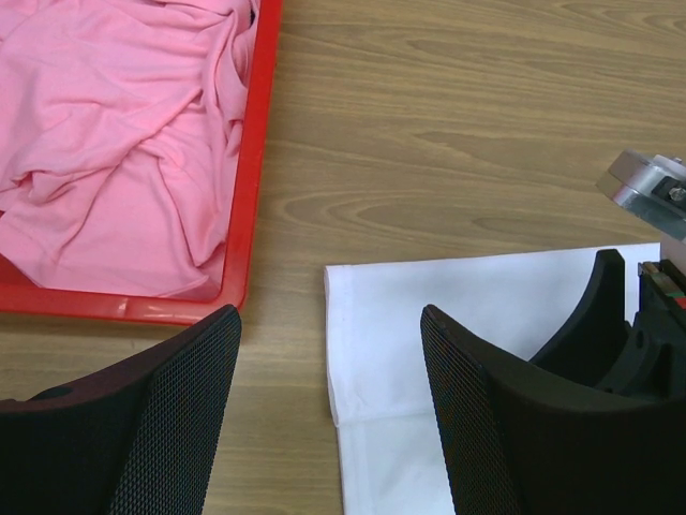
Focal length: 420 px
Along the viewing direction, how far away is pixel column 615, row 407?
0.060 metres
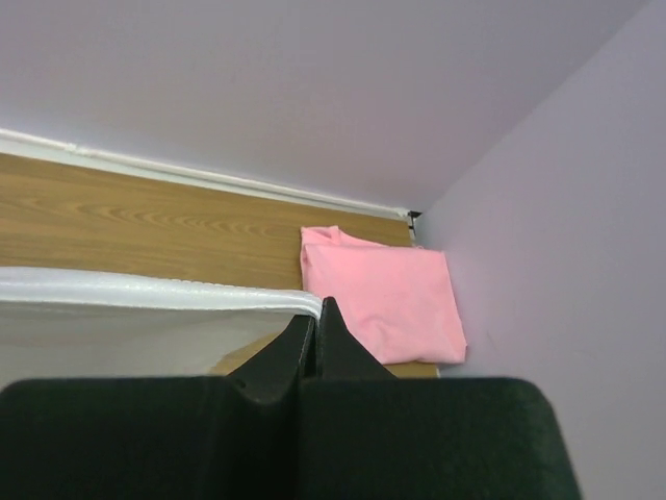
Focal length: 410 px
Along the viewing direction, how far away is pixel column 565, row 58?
0.490 metres
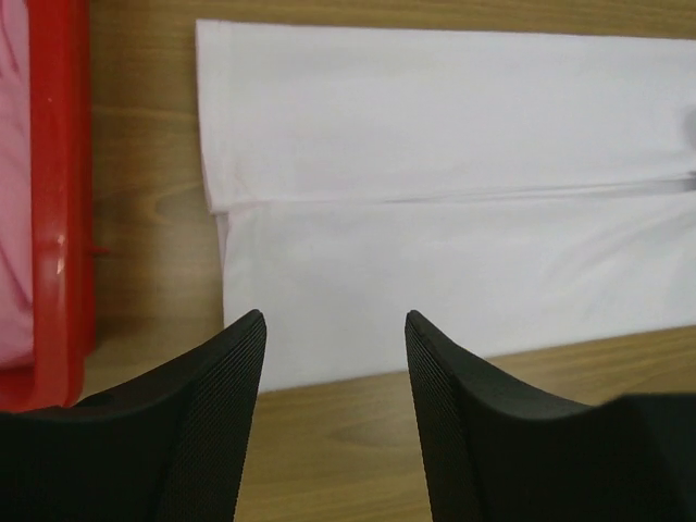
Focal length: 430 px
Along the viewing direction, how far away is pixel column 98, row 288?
0.238 metres
